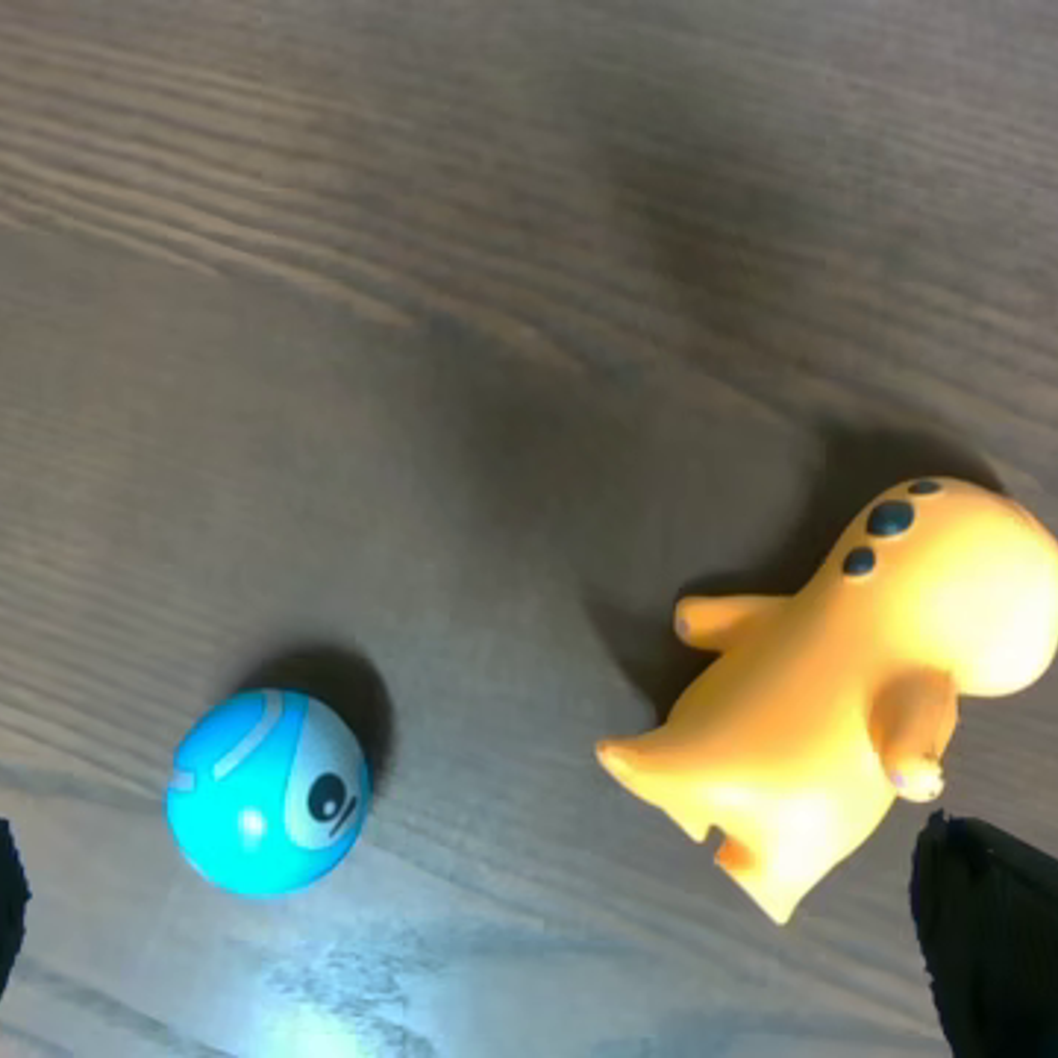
Sweeping across the image from its left edge, which of the yellow dinosaur toy or the blue ball would the gripper draw level with first?
the blue ball
Looking from the camera, on which side of the yellow dinosaur toy would you find the blue ball, right or left?
left
